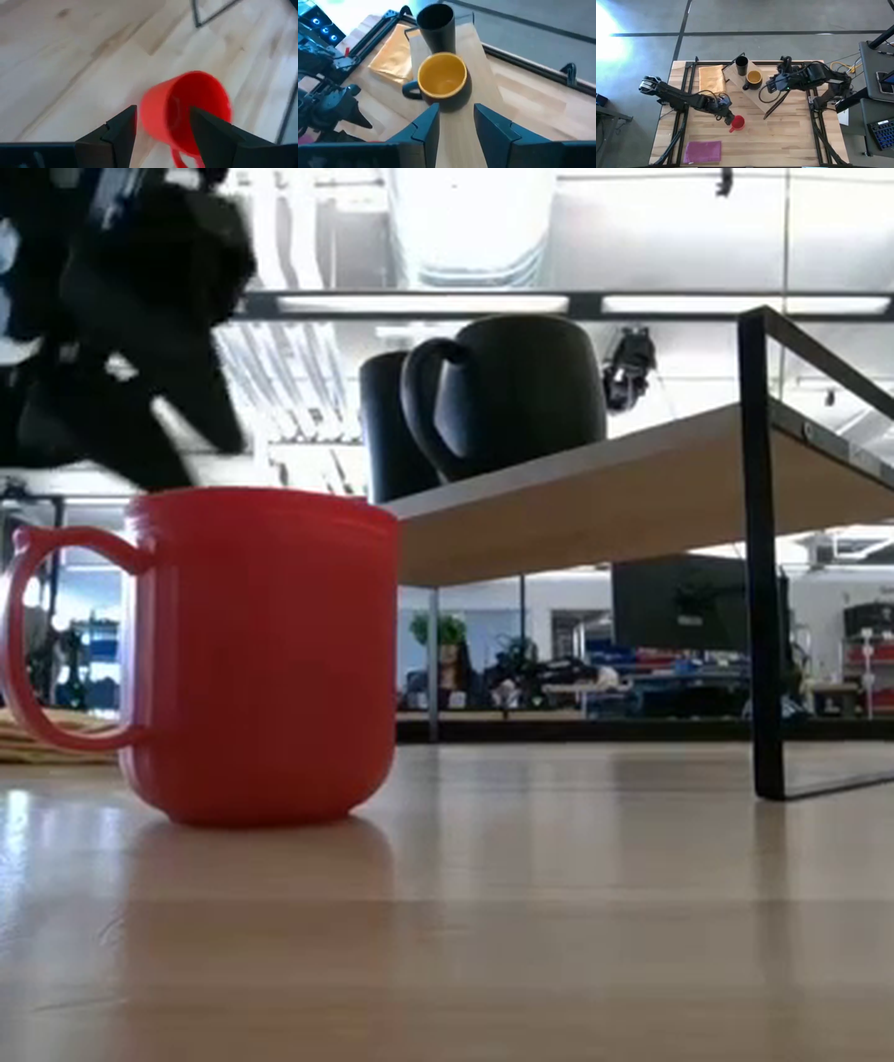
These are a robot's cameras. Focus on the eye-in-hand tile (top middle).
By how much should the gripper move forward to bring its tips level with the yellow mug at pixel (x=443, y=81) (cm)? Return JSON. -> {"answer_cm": 20.2}
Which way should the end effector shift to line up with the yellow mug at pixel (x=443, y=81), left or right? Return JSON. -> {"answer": "left"}
